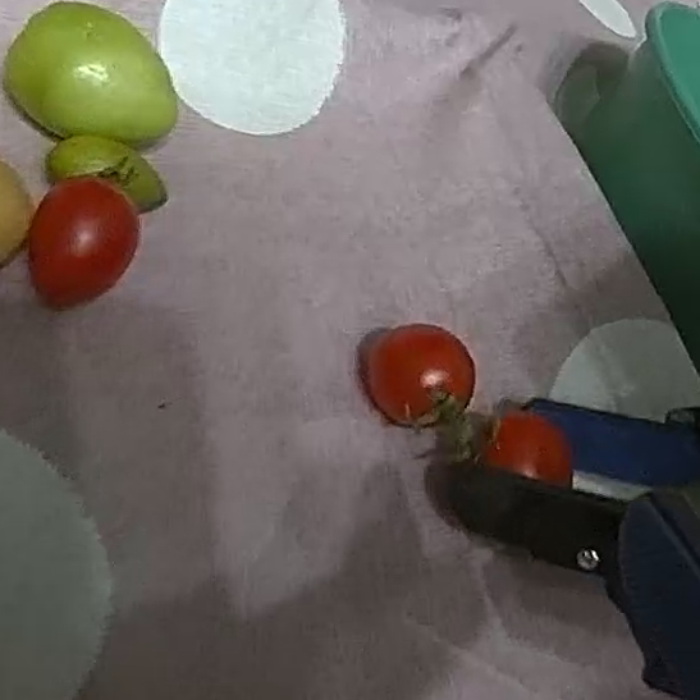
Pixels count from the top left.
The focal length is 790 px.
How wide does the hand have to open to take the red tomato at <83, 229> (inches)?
The red tomato at <83, 229> measures 1.1 inches across.

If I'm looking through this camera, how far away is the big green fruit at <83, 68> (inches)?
The camera sees the big green fruit at <83, 68> at a depth of 7.6 inches.

